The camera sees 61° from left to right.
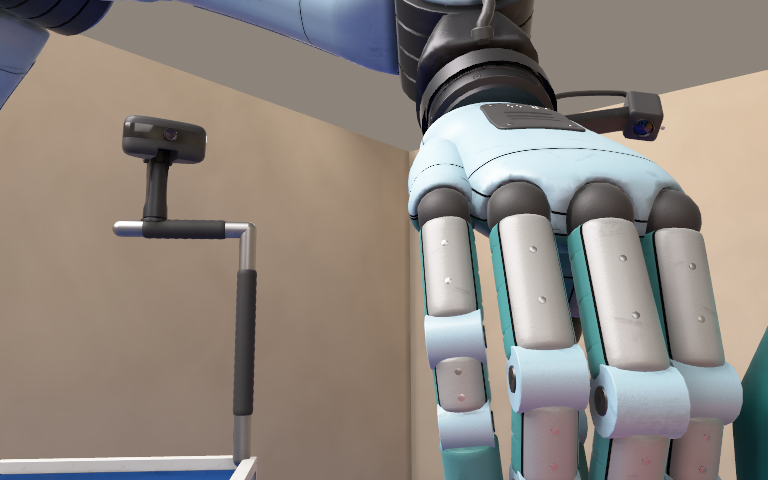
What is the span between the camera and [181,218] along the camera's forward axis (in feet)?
7.106

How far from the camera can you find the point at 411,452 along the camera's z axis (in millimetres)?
2985

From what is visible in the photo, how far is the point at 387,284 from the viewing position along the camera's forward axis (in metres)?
2.969

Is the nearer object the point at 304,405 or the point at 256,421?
the point at 256,421

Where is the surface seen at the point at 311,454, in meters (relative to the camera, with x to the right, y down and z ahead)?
(-0.280, 0.829, 2.511)

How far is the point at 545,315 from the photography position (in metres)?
0.177

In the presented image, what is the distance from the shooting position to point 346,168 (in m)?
2.828

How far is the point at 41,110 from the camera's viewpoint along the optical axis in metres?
1.847

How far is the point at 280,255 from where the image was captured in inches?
97.91

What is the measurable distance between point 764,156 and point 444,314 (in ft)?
7.867

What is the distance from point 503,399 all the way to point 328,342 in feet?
2.532

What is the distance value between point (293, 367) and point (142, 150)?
1475 mm

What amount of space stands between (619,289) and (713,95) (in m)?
2.477

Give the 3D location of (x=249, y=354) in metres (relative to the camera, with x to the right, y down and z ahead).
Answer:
(-0.247, 0.211, 1.195)

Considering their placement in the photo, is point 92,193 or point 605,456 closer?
point 605,456

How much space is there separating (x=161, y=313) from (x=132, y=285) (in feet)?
0.438

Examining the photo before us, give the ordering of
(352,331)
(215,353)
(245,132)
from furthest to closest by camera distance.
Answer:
(352,331) > (245,132) > (215,353)

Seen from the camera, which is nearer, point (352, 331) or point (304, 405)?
point (304, 405)

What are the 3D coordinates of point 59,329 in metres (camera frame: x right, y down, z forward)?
(-0.913, 0.252, 1.827)

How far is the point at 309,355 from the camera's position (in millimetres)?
2553

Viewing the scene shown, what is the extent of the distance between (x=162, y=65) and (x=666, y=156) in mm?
1822

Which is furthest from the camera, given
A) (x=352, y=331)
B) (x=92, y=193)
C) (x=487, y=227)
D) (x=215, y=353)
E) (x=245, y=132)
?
(x=352, y=331)

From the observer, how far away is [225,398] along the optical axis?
2.232m
